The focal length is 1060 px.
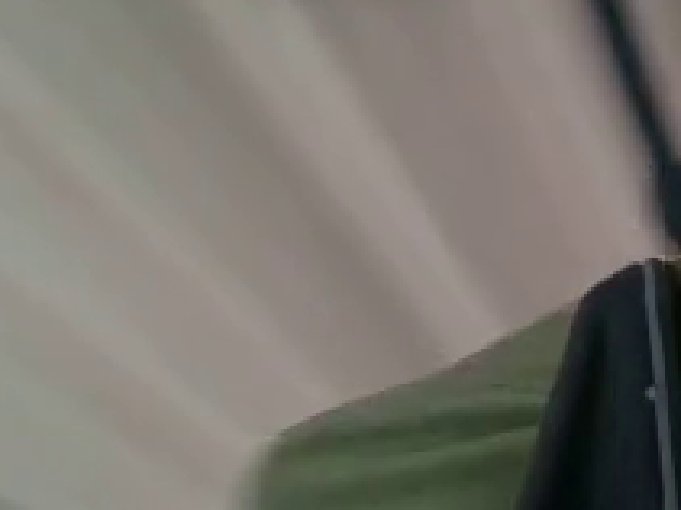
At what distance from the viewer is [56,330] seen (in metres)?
1.245

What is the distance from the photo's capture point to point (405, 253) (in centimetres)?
102.8

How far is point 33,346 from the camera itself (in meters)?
1.276

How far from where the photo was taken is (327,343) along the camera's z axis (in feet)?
3.830

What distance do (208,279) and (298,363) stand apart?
15.0cm

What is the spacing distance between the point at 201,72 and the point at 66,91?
118 millimetres

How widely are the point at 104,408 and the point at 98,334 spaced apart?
6.22 inches

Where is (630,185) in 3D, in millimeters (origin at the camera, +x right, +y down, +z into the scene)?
(244, -61, 880)

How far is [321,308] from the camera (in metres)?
1.125

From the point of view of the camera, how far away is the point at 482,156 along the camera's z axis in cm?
90.3

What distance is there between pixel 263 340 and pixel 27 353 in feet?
0.920

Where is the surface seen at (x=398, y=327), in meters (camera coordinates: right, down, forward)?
(0.062, 0.076, 1.124)

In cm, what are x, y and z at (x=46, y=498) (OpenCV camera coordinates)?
(-39.1, 33.8, 156.9)

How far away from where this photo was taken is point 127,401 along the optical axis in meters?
1.331

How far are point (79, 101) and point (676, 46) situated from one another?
0.493 metres

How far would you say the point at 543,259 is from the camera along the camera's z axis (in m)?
0.990

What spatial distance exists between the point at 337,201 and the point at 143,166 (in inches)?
6.64

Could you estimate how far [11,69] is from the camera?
0.955 metres
